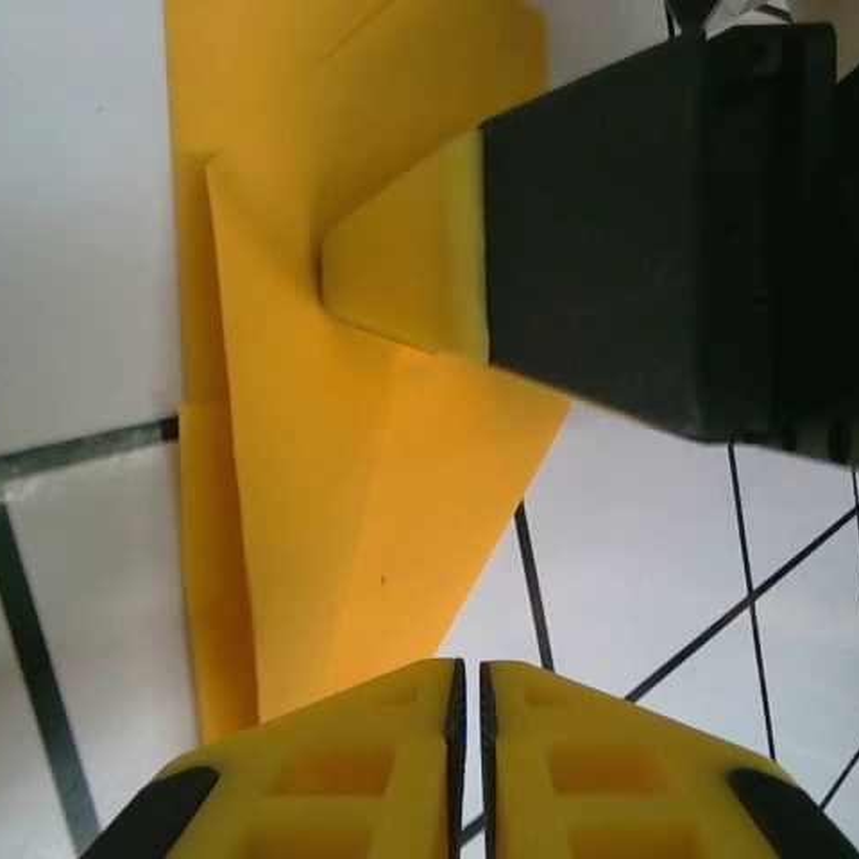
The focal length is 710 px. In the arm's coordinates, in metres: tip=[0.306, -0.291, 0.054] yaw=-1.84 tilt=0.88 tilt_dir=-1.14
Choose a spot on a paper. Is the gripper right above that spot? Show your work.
Paper: at (342, 503)
Where the gripper would land: (300, 634)
Error right in the image ≈ 0.008 m
Error up in the image ≈ 0.023 m
Image right, in the arm's axes = (cos(yaw), sin(yaw)) = (cos(-1.84), sin(-1.84)) = (-0.266, -0.964)
Image up, in the arm's axes = (-sin(yaw), cos(yaw)) = (0.964, -0.266)
Move = error right × image right + error up × image up = 0.008 × (-0.266, -0.964) + 0.023 × (0.964, -0.266) = (0.020, -0.014) m
Goal = tip + move = (0.306, -0.291) + (0.020, -0.014) = (0.326, -0.305) m
Distance to move = √(0.020² + (-0.014)²) = 0.024 m
Lined up (within 0.02 m)? 0.024 ≥ 0.02, so no
